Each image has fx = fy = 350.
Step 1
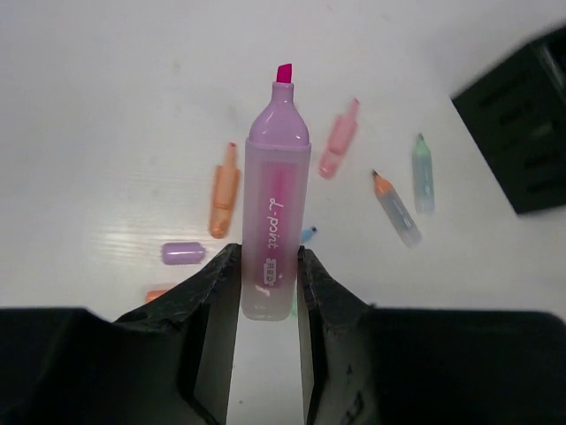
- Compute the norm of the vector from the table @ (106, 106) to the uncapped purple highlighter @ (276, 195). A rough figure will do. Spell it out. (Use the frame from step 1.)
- thirty-six centimetres
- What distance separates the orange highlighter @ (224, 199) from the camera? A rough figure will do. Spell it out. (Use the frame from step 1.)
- forty centimetres
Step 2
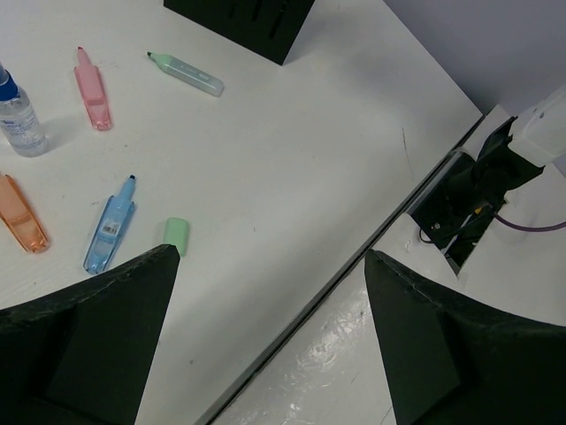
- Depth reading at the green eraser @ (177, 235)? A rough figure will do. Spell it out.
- thirty-seven centimetres
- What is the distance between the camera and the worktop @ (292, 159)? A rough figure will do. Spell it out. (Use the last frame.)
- forty-eight centimetres
